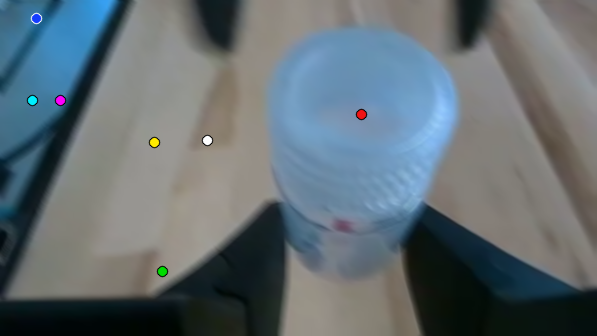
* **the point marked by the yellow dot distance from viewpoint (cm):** 27
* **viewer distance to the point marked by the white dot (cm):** 26
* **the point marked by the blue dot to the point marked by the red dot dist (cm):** 294
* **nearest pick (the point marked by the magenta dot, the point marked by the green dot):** point marked by the green dot
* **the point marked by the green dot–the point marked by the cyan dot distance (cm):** 205
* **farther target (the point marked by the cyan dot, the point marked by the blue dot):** point marked by the blue dot
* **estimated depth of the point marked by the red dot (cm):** 6
